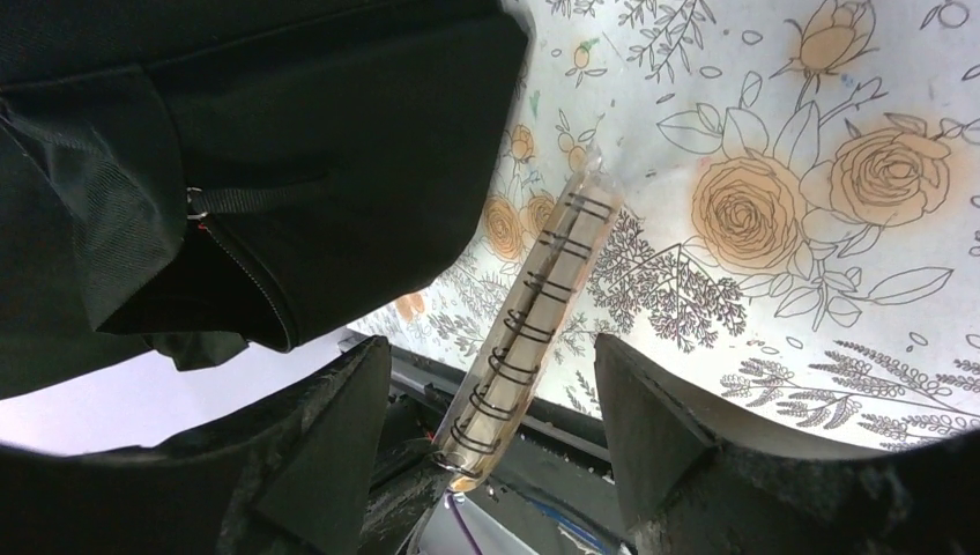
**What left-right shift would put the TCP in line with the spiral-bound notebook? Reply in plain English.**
For the spiral-bound notebook: 0.1 centimeters to the right.

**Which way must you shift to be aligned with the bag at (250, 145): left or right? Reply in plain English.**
left

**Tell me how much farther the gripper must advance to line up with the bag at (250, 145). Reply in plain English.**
6.0 centimeters along the approach axis.

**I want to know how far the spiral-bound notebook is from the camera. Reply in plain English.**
Close to 14.9 centimeters.

